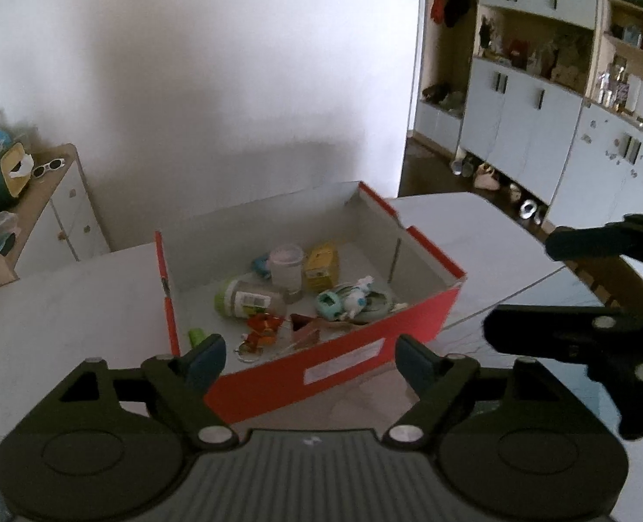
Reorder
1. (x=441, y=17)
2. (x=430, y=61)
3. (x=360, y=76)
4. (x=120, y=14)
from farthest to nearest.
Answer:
(x=430, y=61) > (x=441, y=17) > (x=360, y=76) > (x=120, y=14)

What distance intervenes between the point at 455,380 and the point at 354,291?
0.902ft

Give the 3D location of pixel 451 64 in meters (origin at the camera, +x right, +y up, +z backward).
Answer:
(1.193, 1.775, -2.376)

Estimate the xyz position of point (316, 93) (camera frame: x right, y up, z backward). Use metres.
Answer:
(-0.015, 0.584, -1.025)

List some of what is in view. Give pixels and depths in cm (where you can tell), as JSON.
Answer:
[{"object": "clear cup", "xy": [286, 269]}, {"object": "yellow carton", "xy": [322, 267], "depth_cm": 37.9}, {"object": "white rabbit", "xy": [349, 300], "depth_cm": 34.1}, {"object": "brown wedge", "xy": [304, 326], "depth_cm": 32.8}, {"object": "green lid", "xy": [220, 300], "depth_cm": 34.9}, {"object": "red cardboard box", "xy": [336, 358], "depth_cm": 26.6}]

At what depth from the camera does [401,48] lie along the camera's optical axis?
1.004 m

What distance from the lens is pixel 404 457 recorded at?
5.1 centimetres

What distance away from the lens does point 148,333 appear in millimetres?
353

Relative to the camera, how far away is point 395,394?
310 millimetres

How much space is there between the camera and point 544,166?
1.674 m

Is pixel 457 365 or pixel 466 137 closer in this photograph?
pixel 457 365

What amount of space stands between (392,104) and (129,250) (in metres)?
1.094

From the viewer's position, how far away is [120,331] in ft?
1.147

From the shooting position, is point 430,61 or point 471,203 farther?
point 430,61

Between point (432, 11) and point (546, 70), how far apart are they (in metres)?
1.117

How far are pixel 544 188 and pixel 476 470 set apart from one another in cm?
227.6

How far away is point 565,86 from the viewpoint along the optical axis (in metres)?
1.385

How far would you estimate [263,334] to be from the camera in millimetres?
331
